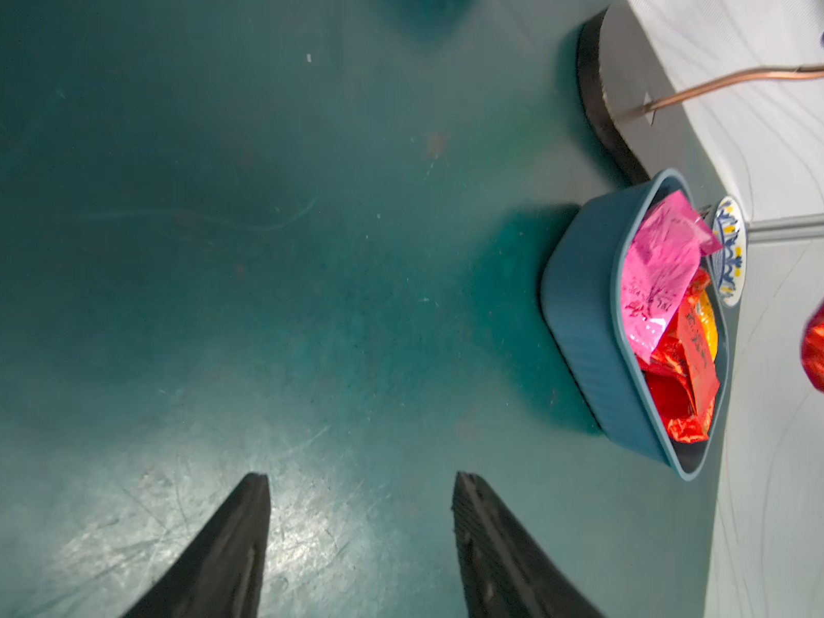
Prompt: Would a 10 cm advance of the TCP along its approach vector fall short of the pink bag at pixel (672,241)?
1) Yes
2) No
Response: 1

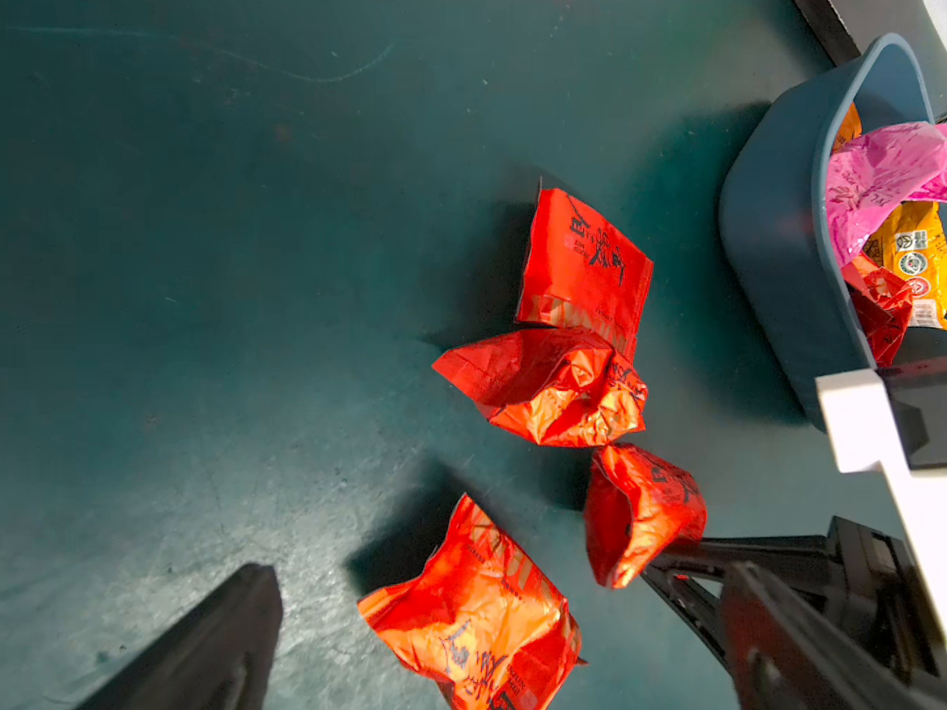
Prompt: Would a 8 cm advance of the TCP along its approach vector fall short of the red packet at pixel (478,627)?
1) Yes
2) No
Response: 2

